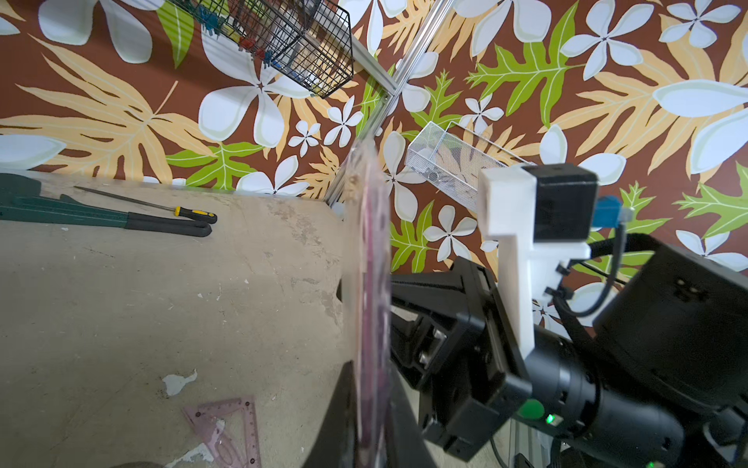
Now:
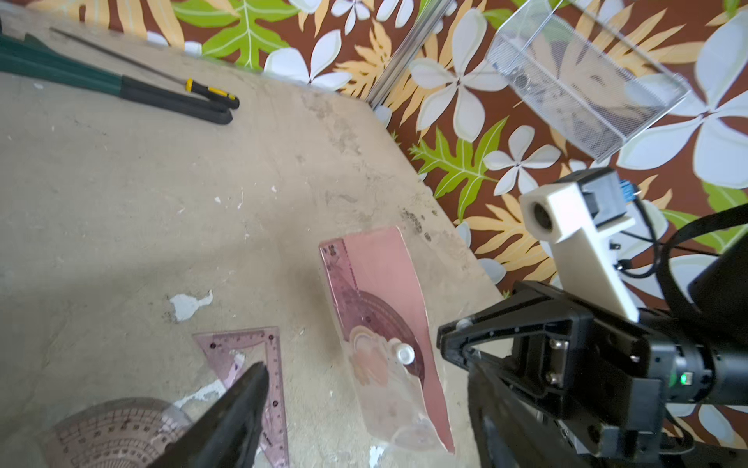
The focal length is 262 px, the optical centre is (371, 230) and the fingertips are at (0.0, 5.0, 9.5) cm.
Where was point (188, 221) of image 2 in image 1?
[177, 315]
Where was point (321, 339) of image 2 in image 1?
[292, 402]
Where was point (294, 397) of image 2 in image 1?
[269, 455]
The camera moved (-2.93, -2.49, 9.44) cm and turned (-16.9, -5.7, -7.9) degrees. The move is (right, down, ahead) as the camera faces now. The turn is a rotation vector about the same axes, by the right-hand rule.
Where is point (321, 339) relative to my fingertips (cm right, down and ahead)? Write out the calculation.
Same point in image 1: (292, 402)
Lens distortion: small, but non-square pixels can throw off triangulation
Estimated depth: about 27.2 cm
Right of the camera: about -5.2 cm
Down from the camera: about 10.6 cm
From the fingertips = (right, down, depth) - fingertips = (-5.2, 10.6, 27.2) - (0.0, 5.0, 9.5) = (-5.2, 5.6, 17.7) cm
Between the fingers? no
